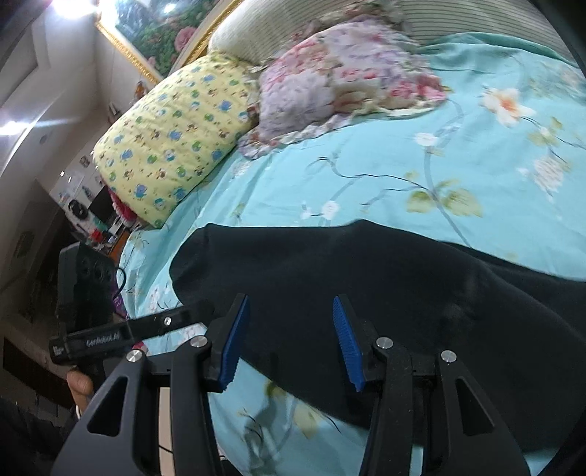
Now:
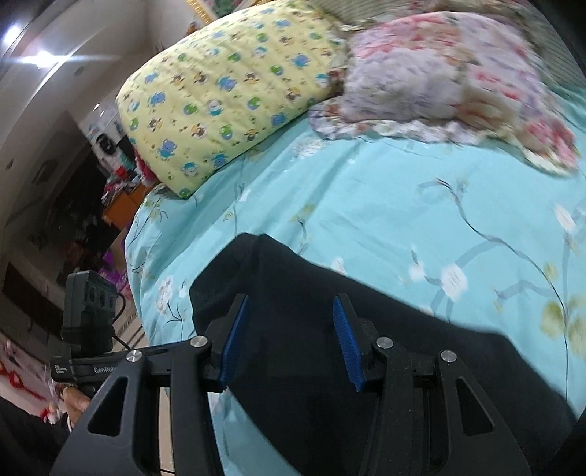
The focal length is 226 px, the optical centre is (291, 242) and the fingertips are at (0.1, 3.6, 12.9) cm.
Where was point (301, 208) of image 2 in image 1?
[236, 206]
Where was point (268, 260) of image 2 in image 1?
[214, 236]
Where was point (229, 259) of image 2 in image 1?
[190, 243]
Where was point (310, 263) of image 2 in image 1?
[240, 228]
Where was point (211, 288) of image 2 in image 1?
[181, 263]
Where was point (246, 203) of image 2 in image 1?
[202, 217]
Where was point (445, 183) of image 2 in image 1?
[324, 158]
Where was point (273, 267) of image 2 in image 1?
[216, 237]
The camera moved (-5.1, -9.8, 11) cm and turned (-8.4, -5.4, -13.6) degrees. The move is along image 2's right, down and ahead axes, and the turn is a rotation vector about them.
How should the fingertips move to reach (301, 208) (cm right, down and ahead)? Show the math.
In image 1: (236, 206)
Lens distortion: small
Without the rotation = (236, 206) rotated by (8.4, 5.4, 13.6) degrees = (270, 162)
Shift in y = 162 - 208 = -46 px
Pixels from centre = 162 - 242 = -80 px
Depth = (focal length × move down - pixels from centre × move ahead) / shift = (226 × (-9.8) - (-80) × 11) / (-46) = (-2214.8 - (-880)) / (-46) = -1334.8 / (-46) = 29.0 cm
Right of the camera = (x - centre x) × depth / focal length = (301 - 291) × 29.0 / 226 = 1.3 cm
Down from the camera = (y - centre y) × depth / focal length = (208 - 242) × 29.0 / 226 = -4.4 cm
Offset = (right, down, depth) - fingertips = (1.3, -4.4, 29.0) - (0.1, 3.6, 12.9) = (1.2, -8.0, 16.1) cm
Between the fingers? no
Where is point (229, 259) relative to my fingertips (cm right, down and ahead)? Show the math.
In image 1: (190, 243)
Lens distortion: small
Without the rotation = (190, 243) rotated by (8.4, 5.4, 13.6) degrees = (219, 190)
Shift in y = 190 - 259 = -69 px
Pixels from centre = 190 - 242 = -52 px
Depth = (focal length × move down - pixels from centre × move ahead) / shift = (226 × (-9.8) - (-52) × 11) / (-69) = (-2214.8 - (-572)) / (-69) = -1642.8 / (-69) = 23.8 cm
Right of the camera ≈ -6.8 cm
Down from the camera ≈ 1.8 cm
Offset = (right, down, depth) - fingertips = (-6.8, 1.8, 23.8) - (0.1, 3.6, 12.9) = (-6.9, -1.8, 10.9) cm
Between the fingers? no
